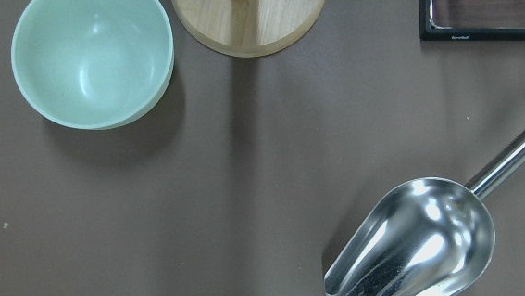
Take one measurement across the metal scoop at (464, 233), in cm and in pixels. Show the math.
Actual size ≈ 8.5 cm
Edge pixels: (430, 177), (486, 268)
Size in pixels = sqrt((486 - 430)^2 + (268 - 177)^2) = 107 px
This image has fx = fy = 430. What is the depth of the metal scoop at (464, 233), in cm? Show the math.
Distance from the camera = focal length * actual size / size in pixels = 430 * 8.5 / 107 = 34.2 cm
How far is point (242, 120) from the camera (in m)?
0.397
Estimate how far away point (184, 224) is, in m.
0.392
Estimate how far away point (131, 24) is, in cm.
39.2
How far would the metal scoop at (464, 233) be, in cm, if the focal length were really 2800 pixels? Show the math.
Distance from the camera = focal length * actual size / size in pixels = 2800 * 8.5 / 107 = 222.4 cm
